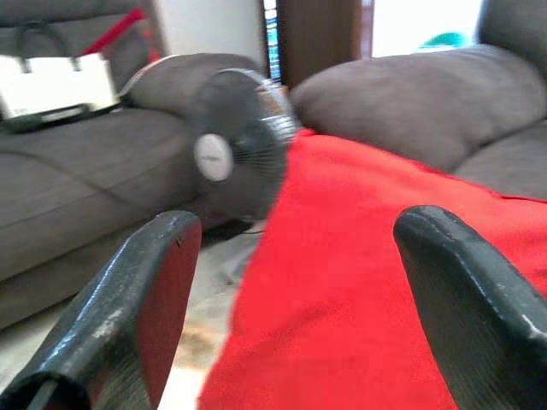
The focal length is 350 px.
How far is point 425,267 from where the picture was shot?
0.086 metres

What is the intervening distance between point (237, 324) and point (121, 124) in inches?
24.77

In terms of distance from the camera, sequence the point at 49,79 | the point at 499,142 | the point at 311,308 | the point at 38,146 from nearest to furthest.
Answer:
the point at 311,308 < the point at 499,142 < the point at 38,146 < the point at 49,79

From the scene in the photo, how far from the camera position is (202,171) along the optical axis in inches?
30.64

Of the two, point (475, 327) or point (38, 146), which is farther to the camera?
point (38, 146)

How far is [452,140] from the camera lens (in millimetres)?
510

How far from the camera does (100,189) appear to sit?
797 millimetres

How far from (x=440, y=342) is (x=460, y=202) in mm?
338

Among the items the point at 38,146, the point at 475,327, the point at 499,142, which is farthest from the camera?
the point at 38,146

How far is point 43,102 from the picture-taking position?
0.937 m

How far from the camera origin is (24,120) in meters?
0.830

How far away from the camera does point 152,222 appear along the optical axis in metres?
0.088

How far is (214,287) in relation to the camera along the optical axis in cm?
94.5

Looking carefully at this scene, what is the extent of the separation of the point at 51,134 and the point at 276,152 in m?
0.559

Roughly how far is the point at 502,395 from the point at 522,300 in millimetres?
18

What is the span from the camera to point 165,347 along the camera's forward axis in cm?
7.3

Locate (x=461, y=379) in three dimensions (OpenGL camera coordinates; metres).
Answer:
(0.039, -0.037, -0.072)

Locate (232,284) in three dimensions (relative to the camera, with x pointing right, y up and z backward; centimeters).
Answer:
(-11.7, -21.9, -94.8)

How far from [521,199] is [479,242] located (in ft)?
1.216

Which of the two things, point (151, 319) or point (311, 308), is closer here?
point (151, 319)

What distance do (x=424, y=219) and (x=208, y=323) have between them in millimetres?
825

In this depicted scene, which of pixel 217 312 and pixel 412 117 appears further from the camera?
pixel 217 312

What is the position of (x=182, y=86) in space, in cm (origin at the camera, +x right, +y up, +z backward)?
(-24.6, 31.2, -92.3)
